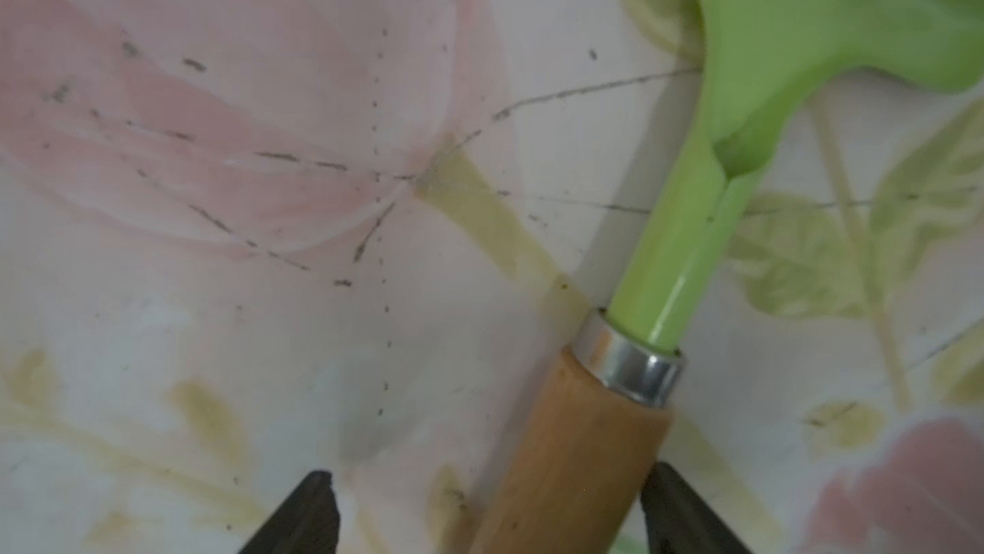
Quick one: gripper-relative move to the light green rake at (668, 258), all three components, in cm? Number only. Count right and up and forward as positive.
(+3.1, +4.9, +0.6)
